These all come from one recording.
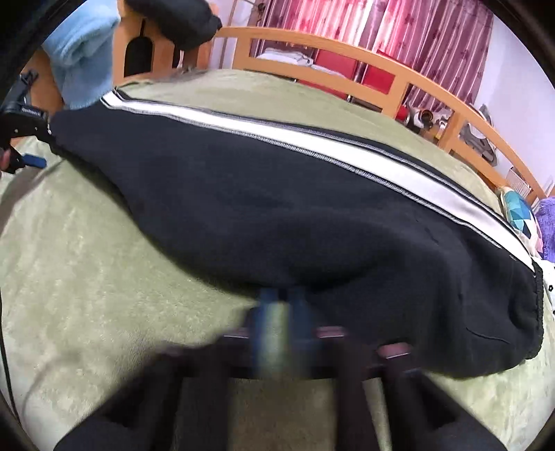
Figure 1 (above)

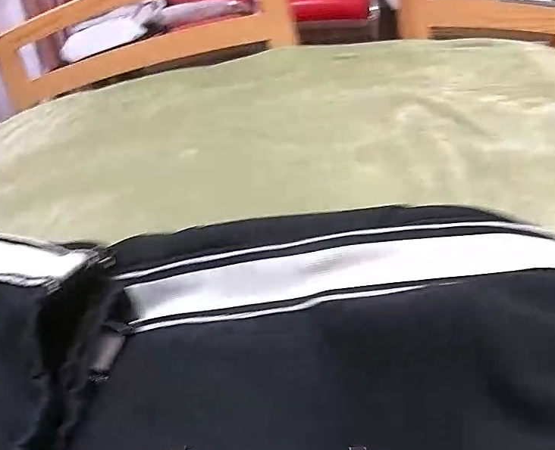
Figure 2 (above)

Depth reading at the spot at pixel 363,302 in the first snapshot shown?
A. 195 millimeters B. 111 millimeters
B
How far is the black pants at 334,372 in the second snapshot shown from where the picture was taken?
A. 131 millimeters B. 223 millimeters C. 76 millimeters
B
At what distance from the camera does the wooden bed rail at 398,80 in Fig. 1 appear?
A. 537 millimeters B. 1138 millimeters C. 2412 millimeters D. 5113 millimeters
A
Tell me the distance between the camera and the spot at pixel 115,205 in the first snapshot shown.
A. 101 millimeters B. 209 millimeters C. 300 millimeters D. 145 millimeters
D
